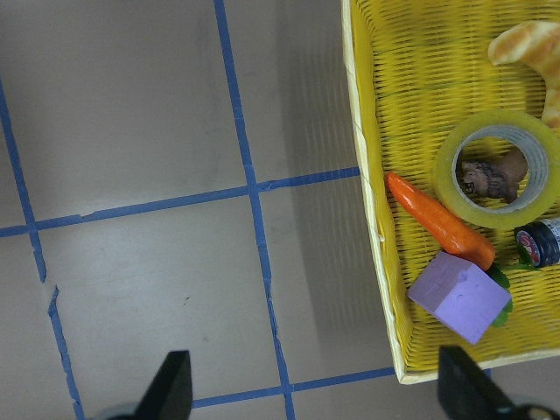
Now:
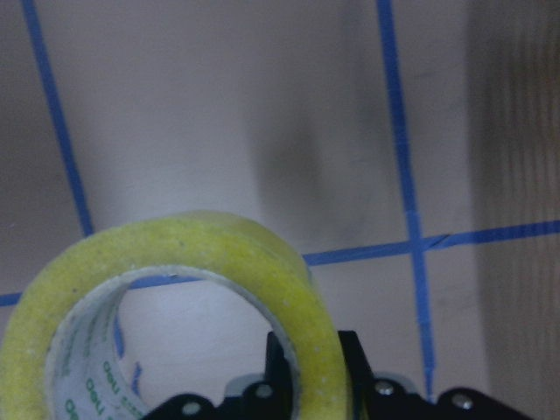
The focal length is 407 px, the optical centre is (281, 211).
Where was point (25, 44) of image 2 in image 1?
out of view
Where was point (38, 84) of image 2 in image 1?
out of view
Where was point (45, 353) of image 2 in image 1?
out of view
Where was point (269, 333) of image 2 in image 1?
on the gripper
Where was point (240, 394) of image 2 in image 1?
on the gripper
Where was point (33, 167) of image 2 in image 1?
out of view
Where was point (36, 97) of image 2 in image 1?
out of view
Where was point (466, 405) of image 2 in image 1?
on the gripper
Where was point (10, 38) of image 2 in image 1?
out of view
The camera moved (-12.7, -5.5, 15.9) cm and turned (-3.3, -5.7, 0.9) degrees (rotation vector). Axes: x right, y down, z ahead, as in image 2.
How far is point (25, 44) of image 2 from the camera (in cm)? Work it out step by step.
Same point in image 1: out of view, so can't triangulate
Depth by eye ≈ 27.6 cm
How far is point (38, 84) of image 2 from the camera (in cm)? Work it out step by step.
Same point in image 1: out of view, so can't triangulate
Depth by eye ≈ 28.1 cm
